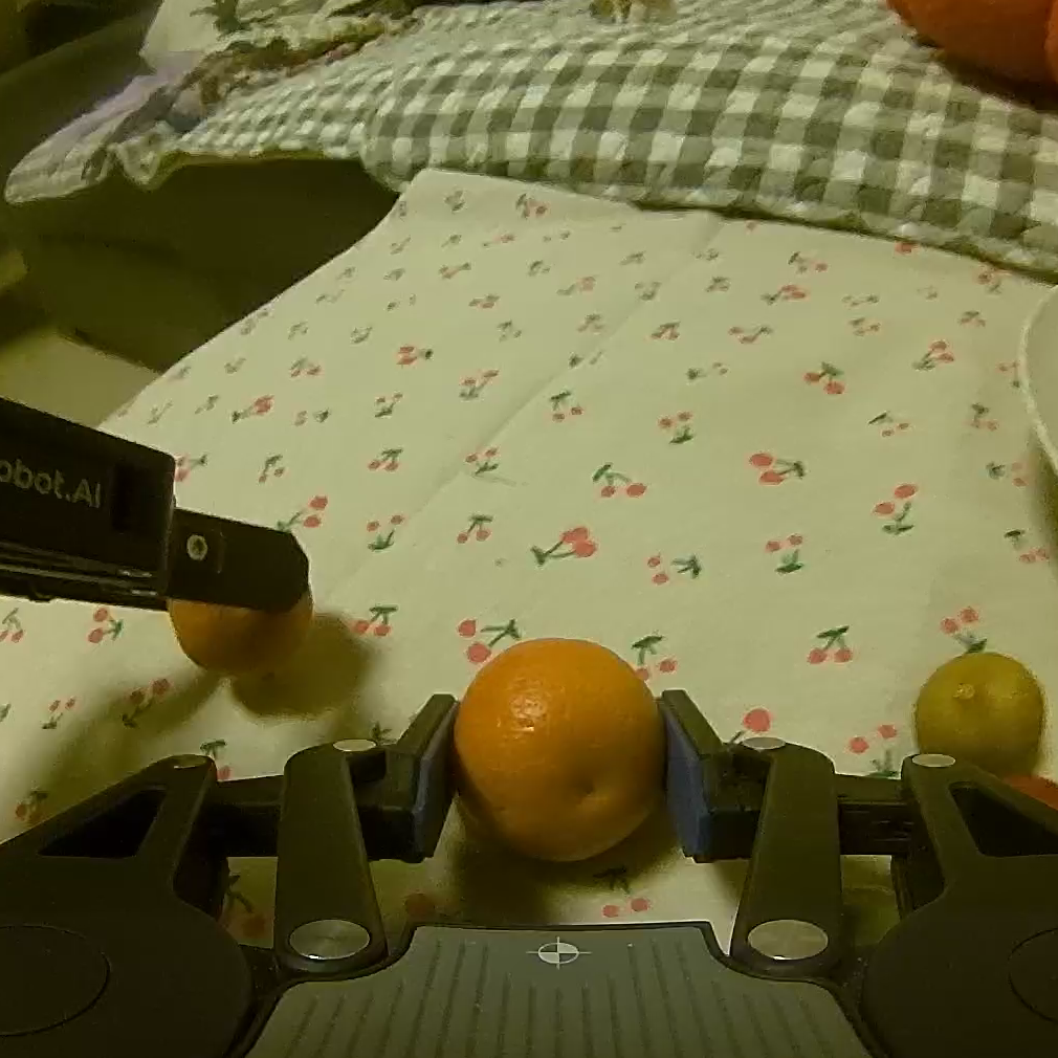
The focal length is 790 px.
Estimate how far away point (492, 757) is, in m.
0.115
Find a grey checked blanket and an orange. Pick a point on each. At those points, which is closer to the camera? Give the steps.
Grey checked blanket: pixel (777, 98), depth: about 33.3 cm
Orange: pixel (556, 723), depth: about 11.4 cm
Comparison: 11.4 < 33.3
Closer: orange
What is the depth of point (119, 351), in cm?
107.1
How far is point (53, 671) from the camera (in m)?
0.209
